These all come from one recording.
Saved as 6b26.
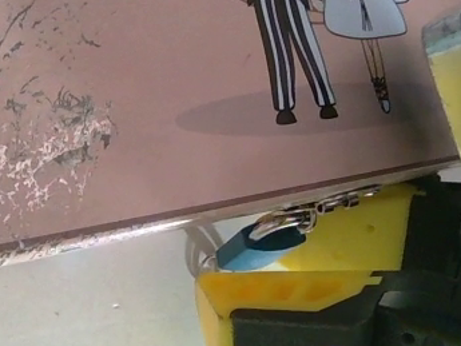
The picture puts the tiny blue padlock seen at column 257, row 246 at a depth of 177mm.
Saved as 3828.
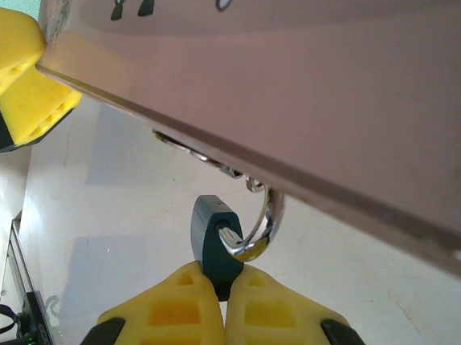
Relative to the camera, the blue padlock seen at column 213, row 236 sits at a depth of 84mm.
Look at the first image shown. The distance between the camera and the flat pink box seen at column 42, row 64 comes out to 98mm.
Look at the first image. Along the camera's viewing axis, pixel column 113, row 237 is 101mm out.
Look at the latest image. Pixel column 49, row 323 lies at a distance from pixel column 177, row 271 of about 390mm.
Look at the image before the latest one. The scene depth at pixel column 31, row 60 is 97mm.
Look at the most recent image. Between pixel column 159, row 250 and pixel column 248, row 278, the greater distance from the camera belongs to pixel column 159, row 250.
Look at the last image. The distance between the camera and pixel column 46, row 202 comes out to 429mm.
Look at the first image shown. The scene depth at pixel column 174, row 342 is 194mm.
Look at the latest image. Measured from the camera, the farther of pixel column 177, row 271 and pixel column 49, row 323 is pixel column 49, row 323.
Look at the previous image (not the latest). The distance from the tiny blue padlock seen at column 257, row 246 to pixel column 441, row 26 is 88mm.
